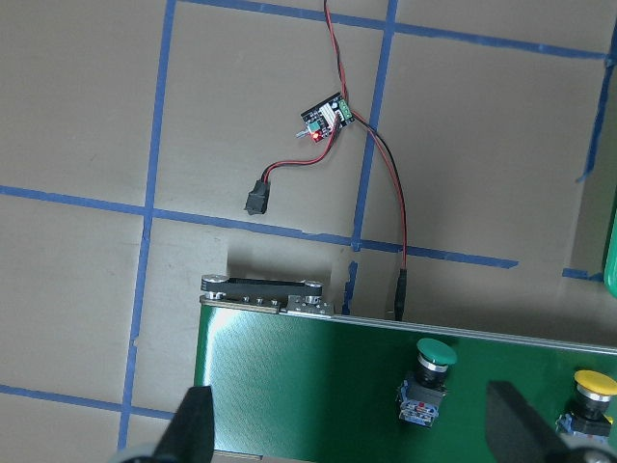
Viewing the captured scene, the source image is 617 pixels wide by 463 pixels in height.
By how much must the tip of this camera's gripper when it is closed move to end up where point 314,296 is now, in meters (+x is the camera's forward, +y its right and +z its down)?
(0.313, -0.009, 0.010)

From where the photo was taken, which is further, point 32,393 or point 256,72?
point 32,393

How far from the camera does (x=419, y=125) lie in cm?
49.5

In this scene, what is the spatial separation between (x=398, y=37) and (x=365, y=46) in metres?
0.04

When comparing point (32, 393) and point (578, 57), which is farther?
point (32, 393)

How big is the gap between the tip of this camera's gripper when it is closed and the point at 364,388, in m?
0.30

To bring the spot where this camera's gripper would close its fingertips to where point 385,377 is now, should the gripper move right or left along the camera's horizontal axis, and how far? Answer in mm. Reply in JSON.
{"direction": "right", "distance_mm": 60}

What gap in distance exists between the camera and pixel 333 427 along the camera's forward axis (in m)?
0.44

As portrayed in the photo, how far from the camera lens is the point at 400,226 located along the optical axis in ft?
1.66

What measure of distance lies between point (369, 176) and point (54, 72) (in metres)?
0.37

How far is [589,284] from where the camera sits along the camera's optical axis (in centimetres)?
50.6

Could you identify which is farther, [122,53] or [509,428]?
[122,53]

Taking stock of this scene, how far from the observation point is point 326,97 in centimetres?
49.5

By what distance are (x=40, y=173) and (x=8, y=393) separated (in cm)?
26.8

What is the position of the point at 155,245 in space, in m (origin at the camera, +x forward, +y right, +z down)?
(0.514, -0.179, 0.014)

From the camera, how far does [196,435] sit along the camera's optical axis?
0.12m

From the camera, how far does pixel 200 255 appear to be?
514 mm

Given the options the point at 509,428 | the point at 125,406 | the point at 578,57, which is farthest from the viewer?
the point at 125,406

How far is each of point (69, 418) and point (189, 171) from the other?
332mm

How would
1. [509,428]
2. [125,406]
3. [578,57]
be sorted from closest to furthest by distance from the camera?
[509,428]
[578,57]
[125,406]

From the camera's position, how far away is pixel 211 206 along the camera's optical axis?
509mm

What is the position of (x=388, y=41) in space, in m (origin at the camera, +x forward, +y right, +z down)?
(0.488, 0.085, -0.209)

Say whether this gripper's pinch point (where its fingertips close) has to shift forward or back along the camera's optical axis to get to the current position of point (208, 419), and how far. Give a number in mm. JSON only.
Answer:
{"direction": "back", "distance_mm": 19}

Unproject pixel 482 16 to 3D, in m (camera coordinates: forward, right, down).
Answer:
(0.483, 0.185, -0.234)

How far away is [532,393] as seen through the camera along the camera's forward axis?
436 millimetres

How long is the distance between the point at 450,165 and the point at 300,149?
0.17 m

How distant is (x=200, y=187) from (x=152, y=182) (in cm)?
5.4
